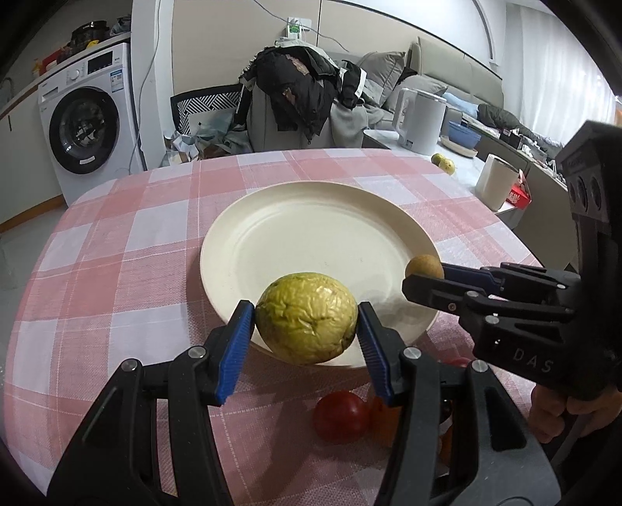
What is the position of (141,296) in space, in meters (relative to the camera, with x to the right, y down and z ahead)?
(-0.126, 0.040, 0.150)

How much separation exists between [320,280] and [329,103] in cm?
102.6

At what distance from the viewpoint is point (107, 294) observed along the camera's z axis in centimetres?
14.4

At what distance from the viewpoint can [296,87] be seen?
2.553ft

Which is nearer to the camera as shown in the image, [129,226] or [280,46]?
[129,226]

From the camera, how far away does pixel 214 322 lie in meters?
0.145

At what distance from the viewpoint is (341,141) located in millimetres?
1014

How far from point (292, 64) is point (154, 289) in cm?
96.8

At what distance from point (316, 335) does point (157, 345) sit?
11.1cm

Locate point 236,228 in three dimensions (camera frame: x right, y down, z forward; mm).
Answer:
(-57, -13, 196)

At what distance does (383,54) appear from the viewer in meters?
0.966

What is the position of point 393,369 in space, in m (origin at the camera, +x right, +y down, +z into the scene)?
(0.029, 0.041, 0.067)

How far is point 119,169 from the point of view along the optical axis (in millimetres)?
841

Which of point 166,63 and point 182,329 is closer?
point 182,329

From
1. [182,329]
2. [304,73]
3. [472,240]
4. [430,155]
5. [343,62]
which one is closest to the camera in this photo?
[182,329]

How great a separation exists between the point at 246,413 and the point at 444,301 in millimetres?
125

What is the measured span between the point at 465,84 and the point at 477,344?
247.6 centimetres

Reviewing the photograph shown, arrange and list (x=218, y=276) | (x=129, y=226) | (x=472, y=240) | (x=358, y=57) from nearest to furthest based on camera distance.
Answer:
(x=218, y=276) < (x=129, y=226) < (x=472, y=240) < (x=358, y=57)

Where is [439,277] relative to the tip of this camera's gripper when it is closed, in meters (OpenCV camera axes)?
(0.086, -0.014, 0.003)

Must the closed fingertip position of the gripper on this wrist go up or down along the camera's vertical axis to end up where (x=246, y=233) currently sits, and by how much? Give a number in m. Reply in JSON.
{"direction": "up", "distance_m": 0.044}

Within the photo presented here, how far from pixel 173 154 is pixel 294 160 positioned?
92.2 centimetres

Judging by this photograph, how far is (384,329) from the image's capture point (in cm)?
8.8

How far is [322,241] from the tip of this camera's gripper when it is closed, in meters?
0.086

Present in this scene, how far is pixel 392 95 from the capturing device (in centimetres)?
110.3

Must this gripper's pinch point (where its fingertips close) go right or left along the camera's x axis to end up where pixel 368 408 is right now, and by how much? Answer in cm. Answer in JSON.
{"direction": "right", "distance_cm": 3.3}

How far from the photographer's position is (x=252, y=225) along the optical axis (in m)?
0.207

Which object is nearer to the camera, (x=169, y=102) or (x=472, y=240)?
(x=472, y=240)
